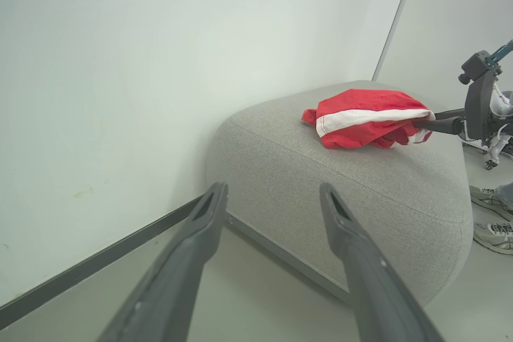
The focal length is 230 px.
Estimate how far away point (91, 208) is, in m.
0.431
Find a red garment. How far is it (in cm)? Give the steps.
Pixel: (364, 117)
Endpoints: (302, 118), (434, 118)
Apparent size = 434 - 302 = 132 px
Physical size ~ 23.4 cm
Distance = focal length * physical size / apparent size = 230 * 23.4 / 132 = 40.8 cm
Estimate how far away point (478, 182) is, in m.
1.196
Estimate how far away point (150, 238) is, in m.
0.594
